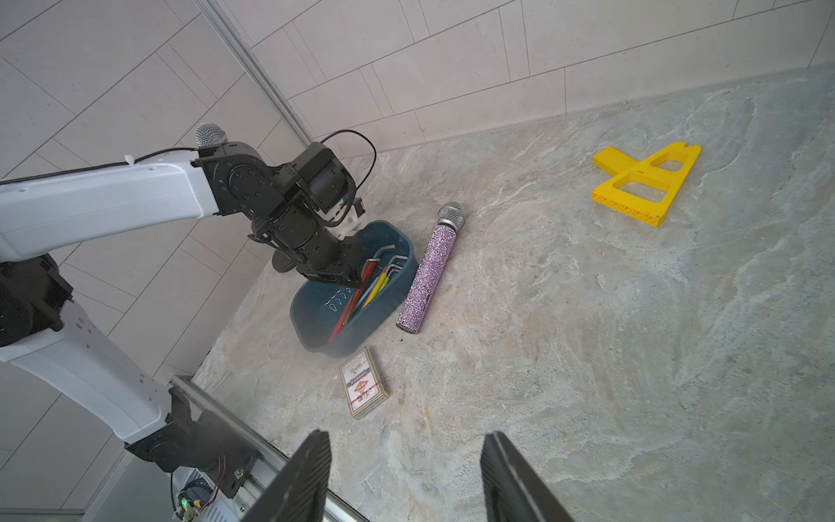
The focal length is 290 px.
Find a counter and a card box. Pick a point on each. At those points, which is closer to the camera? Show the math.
Counter: at (632, 361), depth ≈ 32.3 cm
Card box: at (363, 382), depth ≈ 44.9 cm
Comparison: 32.3 < 44.9
Closer: counter
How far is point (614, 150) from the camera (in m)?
0.462
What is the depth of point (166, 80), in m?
0.671
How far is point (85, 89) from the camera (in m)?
0.572
